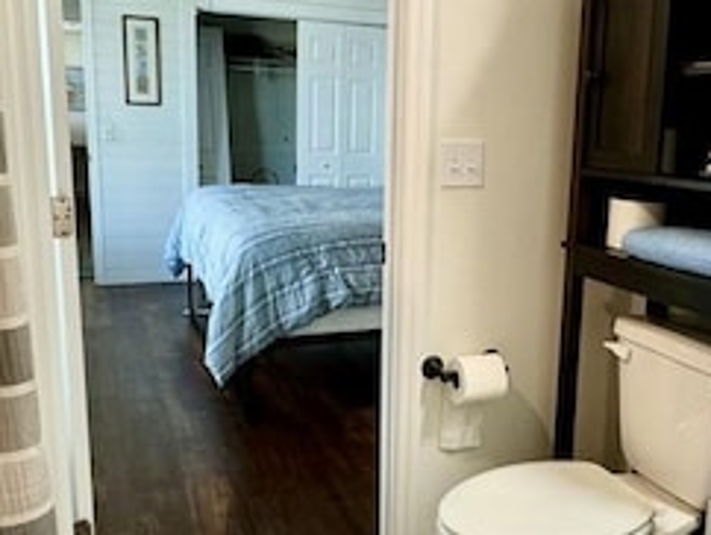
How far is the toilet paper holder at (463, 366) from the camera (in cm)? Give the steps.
Edges: (421, 374), (507, 366)
True size ≈ 21.6 cm
Size in the image = √((507 − 421)² + (374 − 366)²) = 86 px
Focal length ≈ 740 px
Distance = focal length × true size ÷ size in the image = 740 × 21.6 ÷ 86 = 185.9 cm
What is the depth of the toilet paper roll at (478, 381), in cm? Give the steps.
Edges: (449, 382), (510, 382)
True size ≈ 15.1 cm
Size in the image = 510 − 449 = 61 px
Distance = focal length × true size ÷ size in the image = 740 × 15.1 ÷ 61 = 183.2 cm
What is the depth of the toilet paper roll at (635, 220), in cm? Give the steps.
Edges: (606, 219), (663, 219)
True size ≈ 13.1 cm
Size in the image = 663 − 606 = 57 px
Distance = focal length × true size ÷ size in the image = 740 × 13.1 ÷ 57 = 170.1 cm
